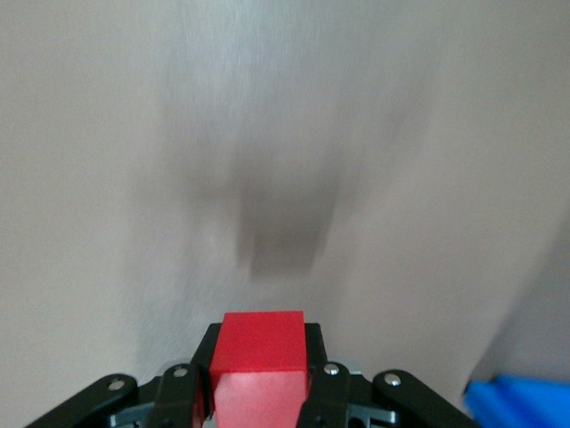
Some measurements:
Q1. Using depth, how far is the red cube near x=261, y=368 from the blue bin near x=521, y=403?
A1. 206 millimetres

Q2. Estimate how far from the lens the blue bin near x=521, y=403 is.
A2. 227 millimetres

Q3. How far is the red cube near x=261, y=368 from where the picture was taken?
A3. 125 millimetres

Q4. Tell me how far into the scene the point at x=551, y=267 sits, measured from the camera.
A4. 229 millimetres

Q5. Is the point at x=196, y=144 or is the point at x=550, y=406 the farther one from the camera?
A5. The point at x=550, y=406

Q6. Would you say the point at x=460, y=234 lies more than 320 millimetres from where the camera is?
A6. No

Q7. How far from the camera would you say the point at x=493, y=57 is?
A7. 192 millimetres

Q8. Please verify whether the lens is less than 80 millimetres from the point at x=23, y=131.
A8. No

